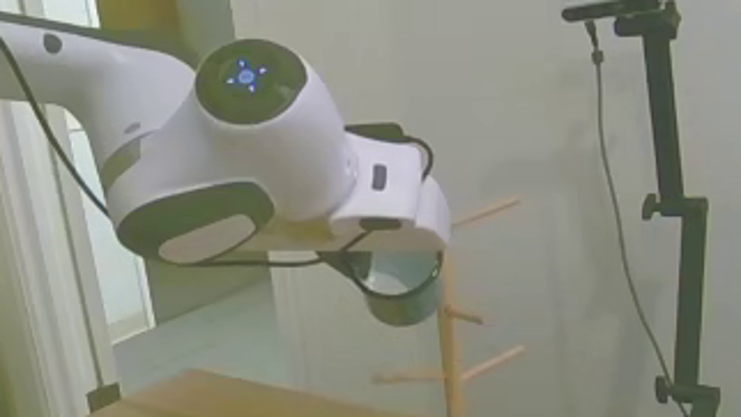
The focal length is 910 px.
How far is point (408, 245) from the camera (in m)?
0.759
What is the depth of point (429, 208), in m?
0.711
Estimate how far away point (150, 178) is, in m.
0.595
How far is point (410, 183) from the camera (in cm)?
68.8
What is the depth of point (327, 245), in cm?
77.8
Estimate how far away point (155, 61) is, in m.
0.644
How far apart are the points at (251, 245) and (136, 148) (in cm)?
20.8
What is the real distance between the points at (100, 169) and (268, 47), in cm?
14.9
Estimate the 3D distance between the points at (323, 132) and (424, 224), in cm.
14.3
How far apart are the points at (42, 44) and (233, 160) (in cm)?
14.9
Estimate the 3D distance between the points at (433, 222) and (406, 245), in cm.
5.2
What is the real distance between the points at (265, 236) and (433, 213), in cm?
15.0
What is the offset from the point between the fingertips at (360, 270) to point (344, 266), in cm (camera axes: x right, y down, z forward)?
-1.7, -0.4, -4.0
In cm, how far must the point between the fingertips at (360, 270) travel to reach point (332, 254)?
7.2
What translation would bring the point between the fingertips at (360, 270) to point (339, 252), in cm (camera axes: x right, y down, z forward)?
-2.1, -1.7, -7.2
